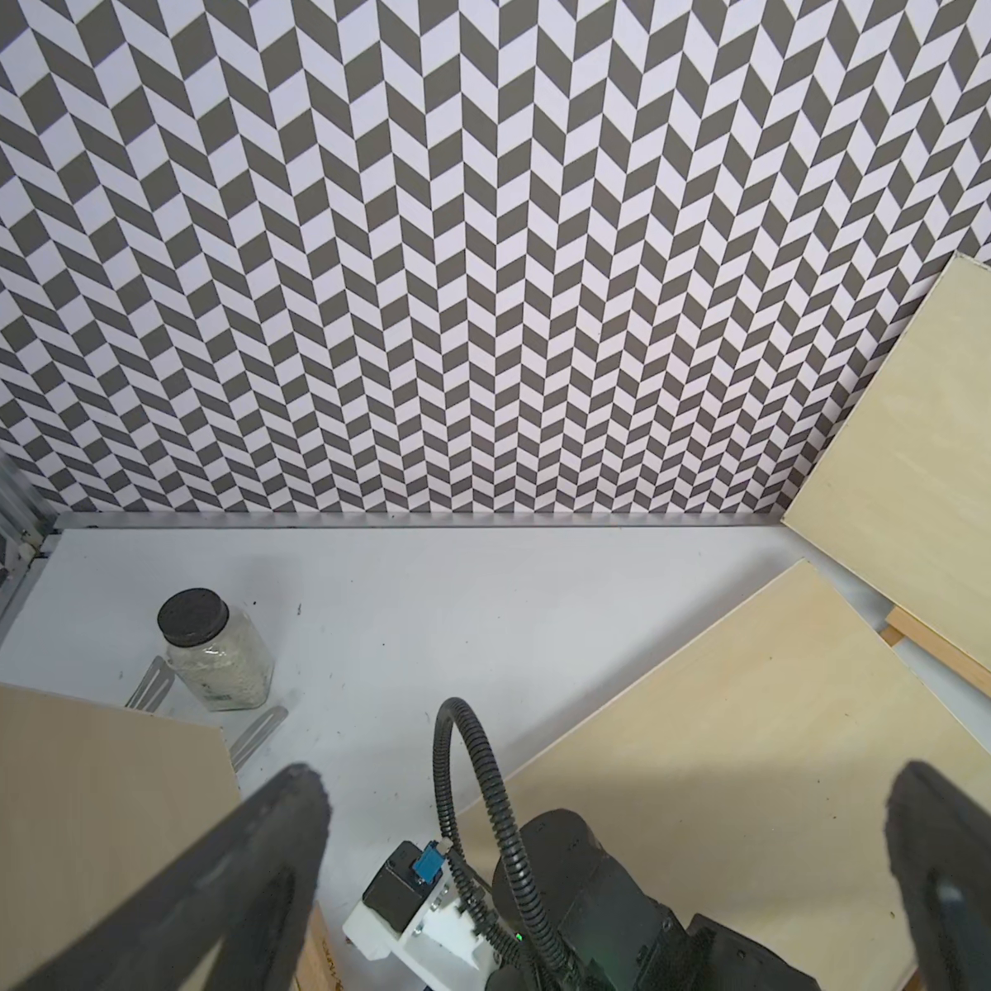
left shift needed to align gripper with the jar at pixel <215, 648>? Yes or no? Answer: yes
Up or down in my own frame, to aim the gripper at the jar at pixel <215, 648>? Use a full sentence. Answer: In gripper coordinates, the vertical direction toward the jar at pixel <215, 648> is down.
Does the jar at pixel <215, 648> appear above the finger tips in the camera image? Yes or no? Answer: Yes.
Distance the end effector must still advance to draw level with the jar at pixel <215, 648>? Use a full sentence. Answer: Depth-wise, along the approach, the jar at pixel <215, 648> lies in front of the fingers by 11.3 in.
